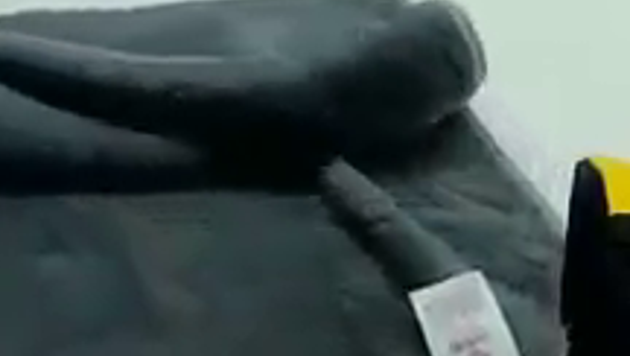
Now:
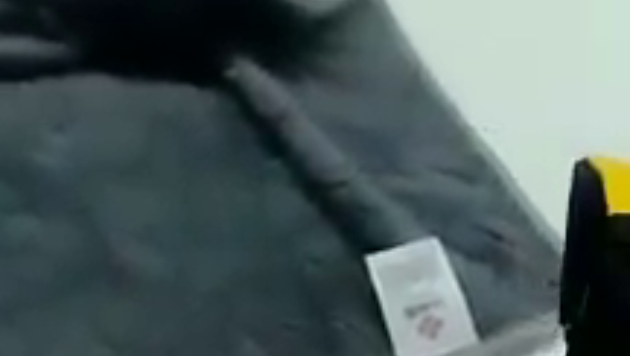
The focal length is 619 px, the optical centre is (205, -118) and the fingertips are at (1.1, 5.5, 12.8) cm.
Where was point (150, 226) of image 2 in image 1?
[184, 265]
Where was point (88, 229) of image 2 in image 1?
[121, 268]
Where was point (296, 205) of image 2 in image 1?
[335, 242]
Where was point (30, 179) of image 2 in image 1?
[58, 218]
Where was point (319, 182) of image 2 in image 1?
[358, 218]
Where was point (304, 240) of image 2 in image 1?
[344, 277]
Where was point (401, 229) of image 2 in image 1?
[442, 262]
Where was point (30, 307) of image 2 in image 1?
[63, 350]
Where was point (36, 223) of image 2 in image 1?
[66, 263]
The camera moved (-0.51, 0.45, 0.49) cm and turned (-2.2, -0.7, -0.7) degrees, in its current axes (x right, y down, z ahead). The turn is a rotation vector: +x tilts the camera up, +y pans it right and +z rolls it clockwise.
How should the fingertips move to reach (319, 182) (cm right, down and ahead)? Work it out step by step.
In image 1: (358, 218)
Lens distortion: too large to triangulate
Depth by eye ≈ 25.9 cm
Right of the camera ≈ 5.3 cm
Down from the camera ≈ 13.9 cm
Offset = (right, down, depth) − fingertips = (5.3, 13.9, 25.9) − (1.1, 5.5, 12.8) = (4.2, 8.4, 13.1) cm
Would the fingertips close on that exact spot? no
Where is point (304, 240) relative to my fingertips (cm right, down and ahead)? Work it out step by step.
In image 1: (344, 277)
Lens distortion: too large to triangulate
Depth by eye ≈ 23.0 cm
Right of the camera ≈ 4.2 cm
Down from the camera ≈ 15.3 cm
Offset = (right, down, depth) − fingertips = (4.2, 15.3, 23.0) − (1.1, 5.5, 12.8) = (3.1, 9.8, 10.2) cm
Would the fingertips close on that exact spot? no
